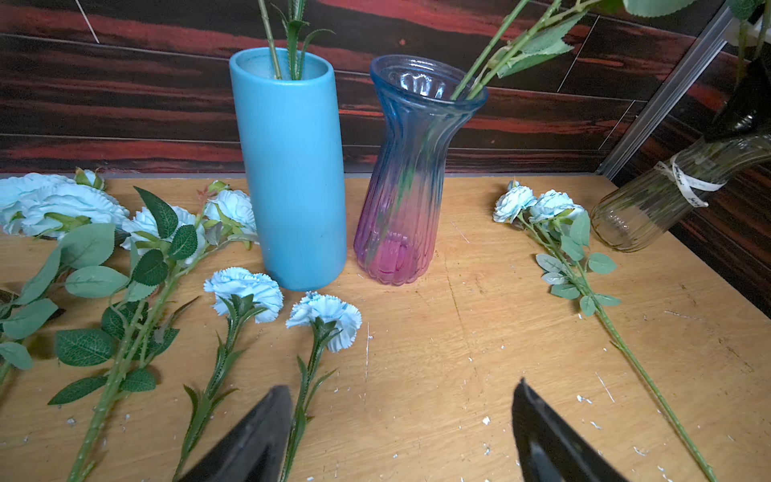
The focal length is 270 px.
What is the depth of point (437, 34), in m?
0.378
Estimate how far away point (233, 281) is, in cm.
24.6
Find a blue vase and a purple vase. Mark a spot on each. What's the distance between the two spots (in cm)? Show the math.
Blue vase: at (287, 116), depth ~ 18.8 cm
Purple vase: at (416, 82), depth ~ 24.9 cm
Offset in the image plane ~ 11.0 cm
Depth offset = 24.9 - 18.8 = 6.1 cm
Straight-line distance = sqrt(offset in the image plane**2 + depth offset**2) = sqrt(11.0**2 + 6.1**2) = 12.6 cm
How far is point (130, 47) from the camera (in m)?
0.311
